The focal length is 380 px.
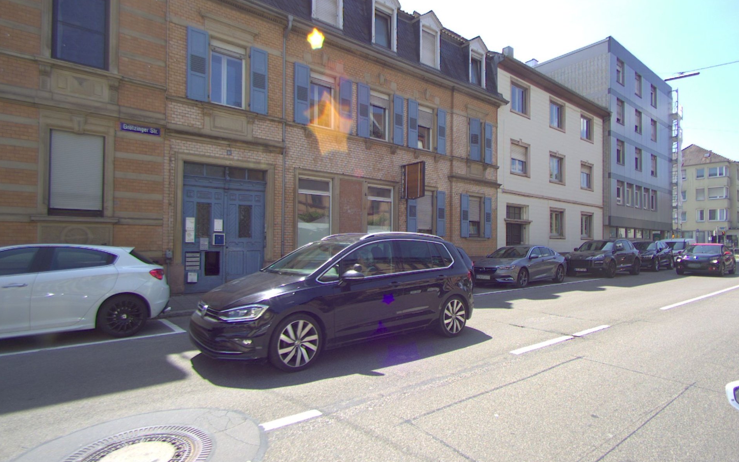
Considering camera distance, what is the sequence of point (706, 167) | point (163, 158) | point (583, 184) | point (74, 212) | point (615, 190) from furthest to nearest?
point (706, 167) > point (615, 190) > point (583, 184) > point (163, 158) > point (74, 212)

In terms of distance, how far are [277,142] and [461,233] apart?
357 inches

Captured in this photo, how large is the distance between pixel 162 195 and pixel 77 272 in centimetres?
437

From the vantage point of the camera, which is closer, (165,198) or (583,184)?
(165,198)

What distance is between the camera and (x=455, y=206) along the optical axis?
54.7 ft

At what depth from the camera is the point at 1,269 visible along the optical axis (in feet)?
17.0

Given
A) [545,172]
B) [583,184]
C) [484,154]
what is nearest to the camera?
[484,154]

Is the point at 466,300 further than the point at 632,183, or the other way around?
the point at 632,183

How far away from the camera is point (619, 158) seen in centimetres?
2744

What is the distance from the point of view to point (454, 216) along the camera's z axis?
16.6 meters

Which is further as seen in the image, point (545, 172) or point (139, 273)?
point (545, 172)

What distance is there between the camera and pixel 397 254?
229 inches

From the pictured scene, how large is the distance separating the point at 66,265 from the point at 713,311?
11.8 meters

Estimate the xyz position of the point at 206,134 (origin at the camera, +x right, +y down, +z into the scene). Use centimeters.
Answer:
(-435, -246, 1027)

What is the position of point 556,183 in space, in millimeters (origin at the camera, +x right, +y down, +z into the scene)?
(10891, -2661, 22210)

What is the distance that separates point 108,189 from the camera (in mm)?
9025

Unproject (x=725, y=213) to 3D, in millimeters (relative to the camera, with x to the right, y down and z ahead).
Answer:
(50690, -2474, 54190)

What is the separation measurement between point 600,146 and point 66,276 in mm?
29366

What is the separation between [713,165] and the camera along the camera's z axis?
53.6 meters

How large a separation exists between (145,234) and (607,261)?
17543 mm

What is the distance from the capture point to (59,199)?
28.3 ft

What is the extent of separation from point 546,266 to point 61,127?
48.8ft

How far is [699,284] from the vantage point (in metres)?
12.5
